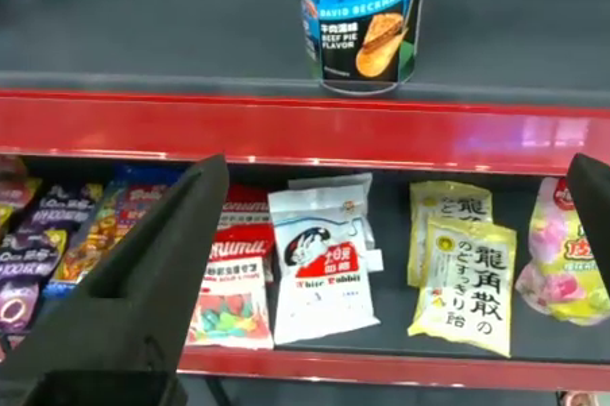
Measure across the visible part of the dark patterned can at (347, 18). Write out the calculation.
Physical size ~ 6.1 cm
Edges: (302, 18), (420, 18)
Size in the image = 420 - 302 = 118 px
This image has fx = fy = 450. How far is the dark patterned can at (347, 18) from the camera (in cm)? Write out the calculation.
Distance = focal length * physical size / size in the image = 450 * 6.1 / 118 = 23.3 cm
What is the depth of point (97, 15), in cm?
32.9
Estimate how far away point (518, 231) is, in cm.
68.6
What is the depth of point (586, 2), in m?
0.34
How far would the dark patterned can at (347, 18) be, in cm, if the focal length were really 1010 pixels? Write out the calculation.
Distance = focal length * physical size / size in the image = 1010 * 6.1 / 118 = 52.2 cm
